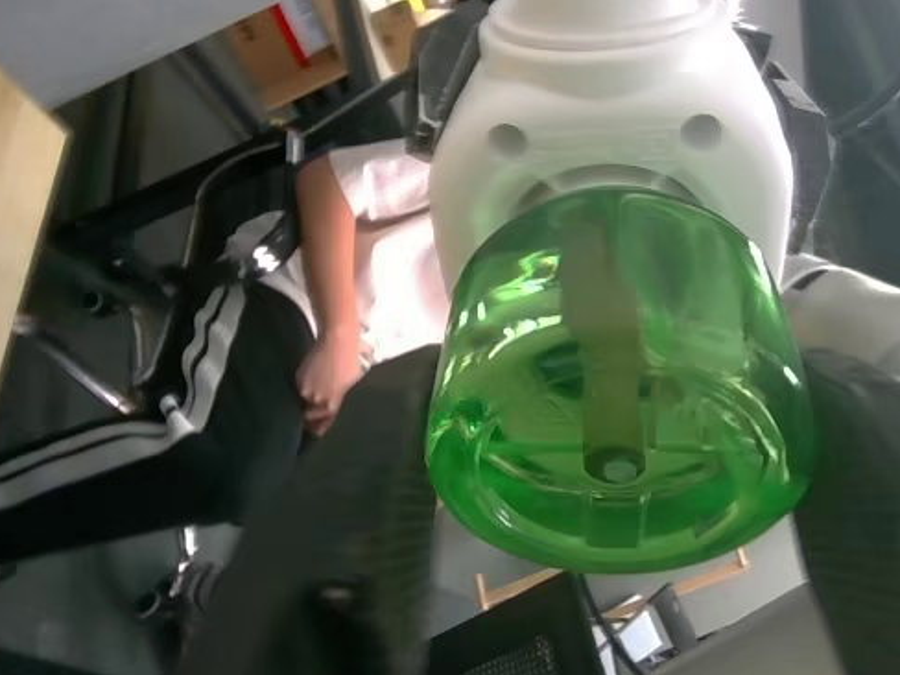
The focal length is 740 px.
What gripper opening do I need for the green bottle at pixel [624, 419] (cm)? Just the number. 4.0
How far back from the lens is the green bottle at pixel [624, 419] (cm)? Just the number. 7.9
